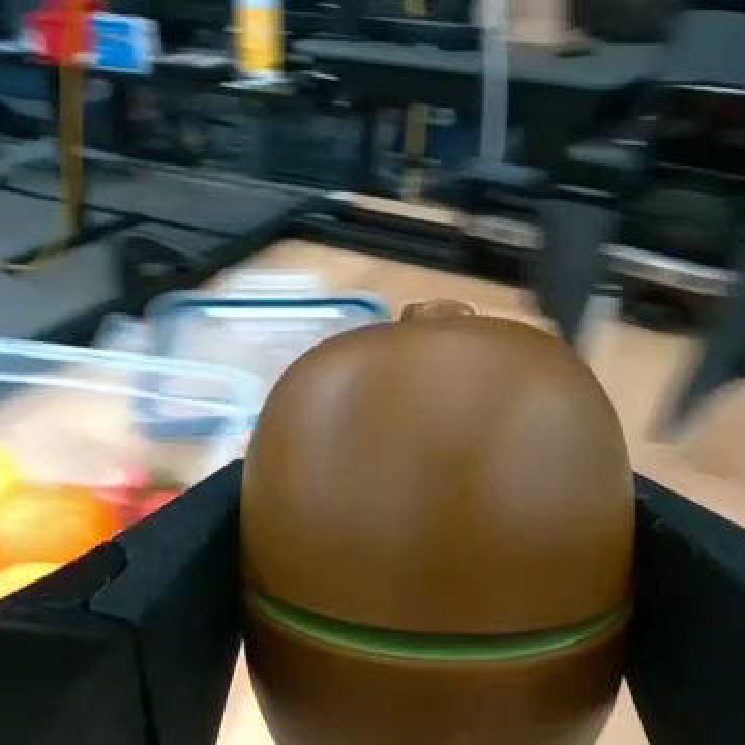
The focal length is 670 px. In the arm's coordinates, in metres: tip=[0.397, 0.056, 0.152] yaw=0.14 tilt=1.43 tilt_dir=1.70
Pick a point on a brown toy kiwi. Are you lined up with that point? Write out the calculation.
Brown toy kiwi: pixel (431, 499)
Spot straight below the gripper: below the image
Error right in the image ≈ -0.005 m
Error up in the image ≈ -0.029 m (measured parallel to the ground, though from here the point appears above the landing spot)
Image right, in the arm's axes = (cos(yaw), sin(yaw)) = (cos(0.14), sin(0.14)) = (0.990, 0.140)
Image up, in the arm's axes = (-sin(yaw), cos(yaw)) = (-0.140, 0.990)
Move = error right × image right + error up × image up = -0.005 × (0.990, 0.140) + (-0.029) × (-0.140, 0.990) = (-0.001, -0.029) m
New position = tip + move = (0.397, 0.056) + (-0.001, -0.029) = (0.396, 0.027) m
Distance to move = √((-0.001)² + (-0.029)²) = 0.029 m
Lined up (within 0.02 m)? 0.029 ≥ 0.02, so no
